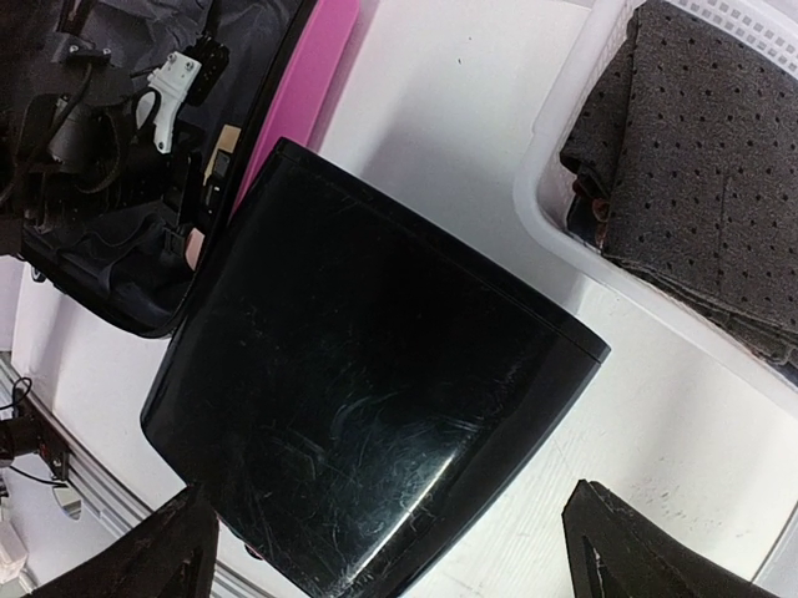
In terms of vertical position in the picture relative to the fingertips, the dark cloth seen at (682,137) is further up.
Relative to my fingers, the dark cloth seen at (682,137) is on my right.
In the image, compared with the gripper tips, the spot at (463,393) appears higher.
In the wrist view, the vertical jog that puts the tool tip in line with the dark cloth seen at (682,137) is 9 centimeters up.
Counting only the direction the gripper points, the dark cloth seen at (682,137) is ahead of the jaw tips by 18 centimeters.
